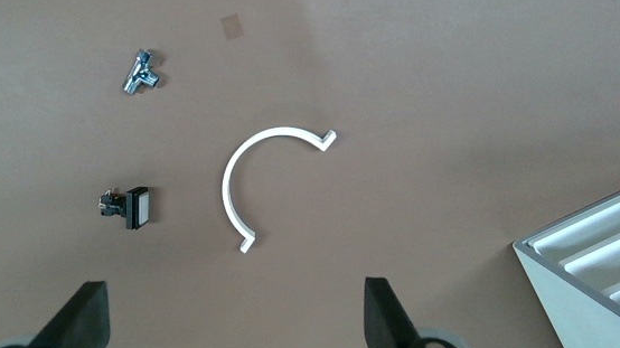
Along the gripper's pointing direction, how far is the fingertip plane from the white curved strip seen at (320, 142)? About 15.6 inches, forward only.
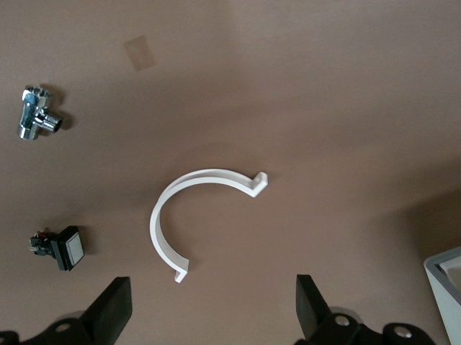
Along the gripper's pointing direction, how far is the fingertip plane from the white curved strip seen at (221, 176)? About 6.8 inches, forward only.
